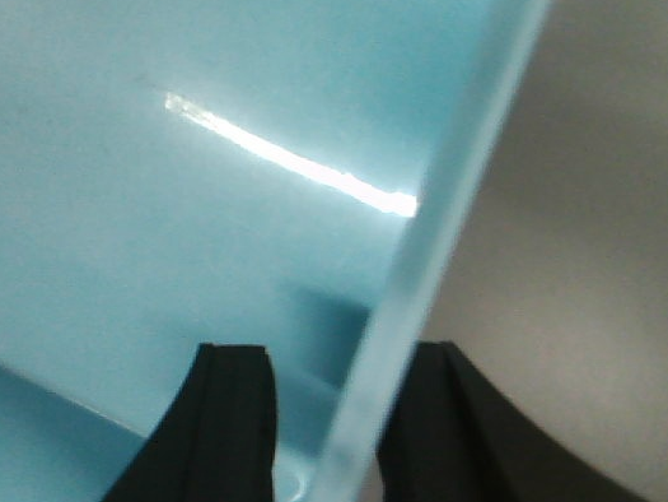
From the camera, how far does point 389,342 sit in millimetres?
94

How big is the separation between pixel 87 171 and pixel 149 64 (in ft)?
0.14

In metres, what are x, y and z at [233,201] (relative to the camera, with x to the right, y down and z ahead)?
(-0.035, -0.017, 0.216)

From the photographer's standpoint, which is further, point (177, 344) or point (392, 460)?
point (177, 344)

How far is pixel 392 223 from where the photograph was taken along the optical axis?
22.3cm

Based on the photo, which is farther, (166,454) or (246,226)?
(246,226)

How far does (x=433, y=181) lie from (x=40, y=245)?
0.14 metres

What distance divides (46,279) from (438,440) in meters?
0.16

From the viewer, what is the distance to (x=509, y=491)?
0.235 ft

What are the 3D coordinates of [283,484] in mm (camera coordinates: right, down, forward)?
(-18, 81, 225)

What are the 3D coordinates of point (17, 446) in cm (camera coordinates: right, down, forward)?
(-10.1, 6.2, 20.4)

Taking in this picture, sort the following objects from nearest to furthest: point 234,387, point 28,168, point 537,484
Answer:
point 537,484 → point 234,387 → point 28,168

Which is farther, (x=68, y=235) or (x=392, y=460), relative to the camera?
(x=68, y=235)

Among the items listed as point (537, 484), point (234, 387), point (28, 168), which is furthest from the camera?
point (28, 168)

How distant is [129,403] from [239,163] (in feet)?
0.30

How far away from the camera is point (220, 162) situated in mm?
215

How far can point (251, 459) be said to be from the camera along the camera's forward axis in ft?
0.26

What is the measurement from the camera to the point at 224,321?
0.21 meters

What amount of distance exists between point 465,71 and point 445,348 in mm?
138

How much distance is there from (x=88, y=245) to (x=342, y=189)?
0.09m

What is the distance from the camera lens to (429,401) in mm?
95

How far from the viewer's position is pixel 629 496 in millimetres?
73

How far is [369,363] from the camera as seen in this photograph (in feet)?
0.31
